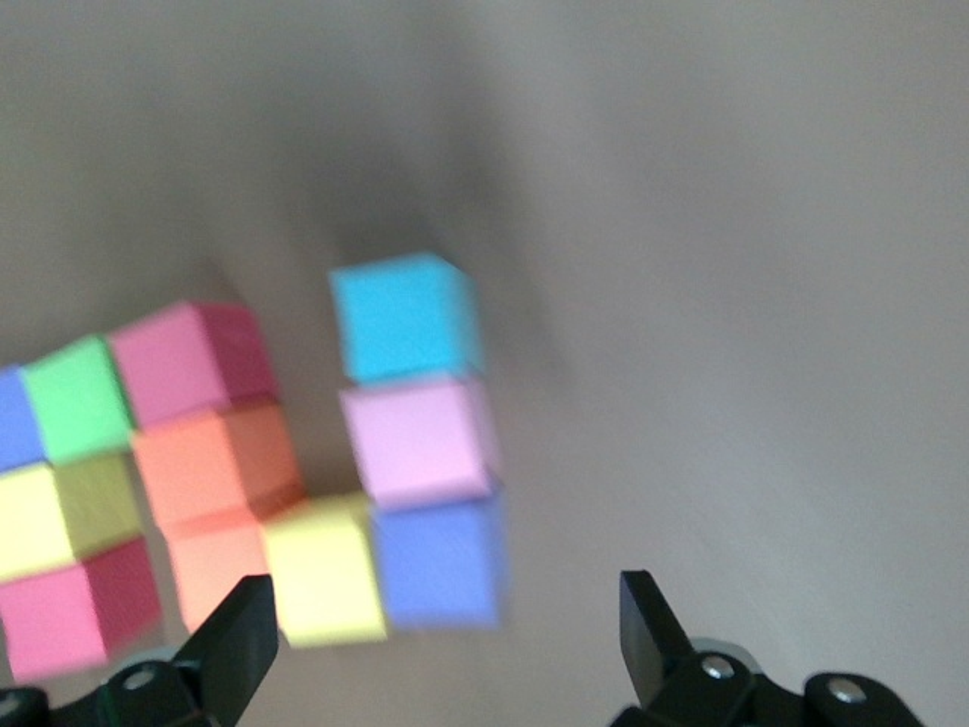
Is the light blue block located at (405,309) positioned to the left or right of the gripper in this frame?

Left.

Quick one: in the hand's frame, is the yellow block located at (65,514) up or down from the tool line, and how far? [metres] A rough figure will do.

Down: 0.06 metres.

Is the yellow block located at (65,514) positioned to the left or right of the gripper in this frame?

Left.

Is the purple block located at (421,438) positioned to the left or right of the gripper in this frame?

Left.

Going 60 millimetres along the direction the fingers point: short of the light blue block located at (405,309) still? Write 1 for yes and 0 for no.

1

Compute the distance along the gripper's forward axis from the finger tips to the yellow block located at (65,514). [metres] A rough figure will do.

Around 0.20 metres.

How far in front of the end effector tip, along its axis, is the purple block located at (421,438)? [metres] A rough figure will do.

Around 0.13 metres.

